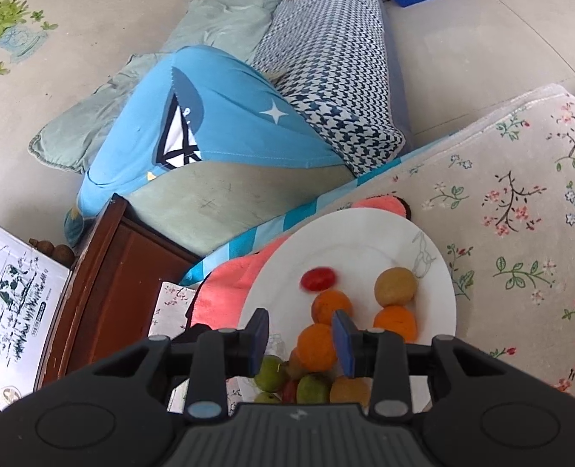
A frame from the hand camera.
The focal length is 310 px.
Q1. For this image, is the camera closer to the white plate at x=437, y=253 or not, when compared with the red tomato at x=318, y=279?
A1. yes

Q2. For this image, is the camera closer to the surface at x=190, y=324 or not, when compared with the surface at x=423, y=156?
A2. no

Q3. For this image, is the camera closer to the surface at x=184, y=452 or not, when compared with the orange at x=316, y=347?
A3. yes

